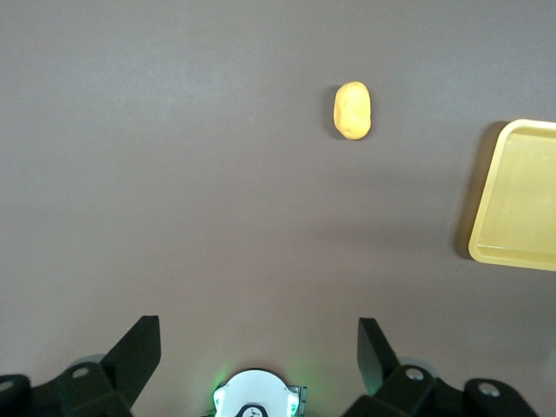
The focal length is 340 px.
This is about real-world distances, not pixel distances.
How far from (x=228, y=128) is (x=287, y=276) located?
30.7 cm

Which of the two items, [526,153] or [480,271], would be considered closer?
[526,153]

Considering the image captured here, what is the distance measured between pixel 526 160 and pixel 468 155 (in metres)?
0.105

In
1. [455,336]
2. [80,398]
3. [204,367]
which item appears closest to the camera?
[80,398]

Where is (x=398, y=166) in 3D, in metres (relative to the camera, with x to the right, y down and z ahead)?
(0.214, -0.083, 0.610)

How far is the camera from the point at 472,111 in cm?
58.2

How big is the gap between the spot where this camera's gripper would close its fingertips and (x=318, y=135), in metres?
0.490

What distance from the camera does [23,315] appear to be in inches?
28.44

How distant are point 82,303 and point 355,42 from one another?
0.742 metres

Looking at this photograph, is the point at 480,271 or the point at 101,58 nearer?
the point at 101,58

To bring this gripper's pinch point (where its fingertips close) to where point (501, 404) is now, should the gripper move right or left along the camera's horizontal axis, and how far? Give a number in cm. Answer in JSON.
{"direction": "right", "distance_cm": 7.0}

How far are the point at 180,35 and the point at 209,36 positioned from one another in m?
0.051

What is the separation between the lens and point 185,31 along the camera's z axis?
1.878 feet

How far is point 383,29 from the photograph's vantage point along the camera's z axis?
0.558m

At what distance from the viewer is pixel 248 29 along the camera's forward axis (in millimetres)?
567

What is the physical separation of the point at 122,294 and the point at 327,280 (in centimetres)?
42.4

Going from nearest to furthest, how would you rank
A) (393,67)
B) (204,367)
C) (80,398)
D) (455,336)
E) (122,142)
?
(80,398), (393,67), (122,142), (455,336), (204,367)

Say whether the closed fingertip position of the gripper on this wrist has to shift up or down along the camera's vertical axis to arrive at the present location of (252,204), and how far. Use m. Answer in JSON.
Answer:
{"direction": "up", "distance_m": 0.077}

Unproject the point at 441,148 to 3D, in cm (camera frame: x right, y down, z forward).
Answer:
(28.8, -11.5, 59.9)

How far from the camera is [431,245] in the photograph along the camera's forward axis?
2.105ft

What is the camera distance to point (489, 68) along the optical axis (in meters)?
0.563

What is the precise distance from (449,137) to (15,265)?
892 mm

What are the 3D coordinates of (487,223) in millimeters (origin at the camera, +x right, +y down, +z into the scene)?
(387, 21, 624)

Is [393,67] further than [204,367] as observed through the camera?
No

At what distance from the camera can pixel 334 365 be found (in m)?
0.714

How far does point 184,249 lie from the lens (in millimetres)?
668

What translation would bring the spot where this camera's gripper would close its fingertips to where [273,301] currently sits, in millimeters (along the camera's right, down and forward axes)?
(-5, 120, 521)
